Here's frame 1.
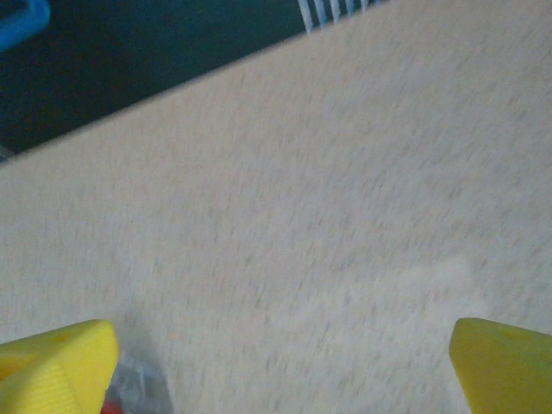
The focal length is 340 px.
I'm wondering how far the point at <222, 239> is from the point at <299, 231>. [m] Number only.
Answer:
0.083
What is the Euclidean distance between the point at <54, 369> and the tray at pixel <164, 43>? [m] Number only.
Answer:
0.438
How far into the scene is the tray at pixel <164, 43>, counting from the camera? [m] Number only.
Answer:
0.421
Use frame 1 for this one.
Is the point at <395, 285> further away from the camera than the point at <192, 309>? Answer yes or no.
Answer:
No
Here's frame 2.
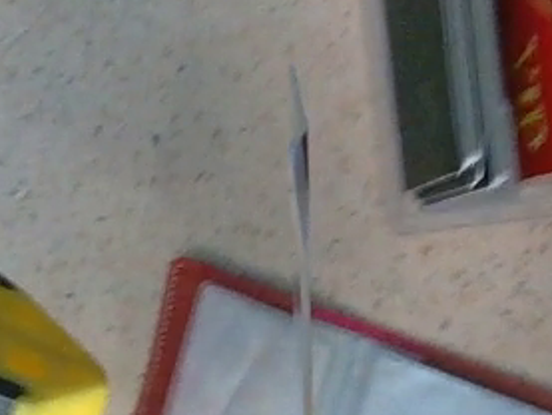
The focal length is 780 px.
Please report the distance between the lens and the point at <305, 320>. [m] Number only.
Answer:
0.269
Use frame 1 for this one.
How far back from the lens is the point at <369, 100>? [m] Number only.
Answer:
0.368
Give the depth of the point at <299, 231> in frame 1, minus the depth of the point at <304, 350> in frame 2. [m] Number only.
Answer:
0.063
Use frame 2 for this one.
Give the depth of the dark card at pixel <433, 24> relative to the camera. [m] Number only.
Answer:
0.213
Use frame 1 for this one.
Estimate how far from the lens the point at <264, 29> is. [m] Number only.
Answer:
0.427
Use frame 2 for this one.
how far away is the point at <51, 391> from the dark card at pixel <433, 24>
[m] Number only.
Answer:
0.136
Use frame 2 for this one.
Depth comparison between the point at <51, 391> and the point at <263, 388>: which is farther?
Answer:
point at <263, 388>
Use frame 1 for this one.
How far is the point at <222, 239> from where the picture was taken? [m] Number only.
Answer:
0.353
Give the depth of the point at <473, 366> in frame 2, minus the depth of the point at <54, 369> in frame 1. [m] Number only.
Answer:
0.179
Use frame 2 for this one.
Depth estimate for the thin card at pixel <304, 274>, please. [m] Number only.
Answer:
0.275
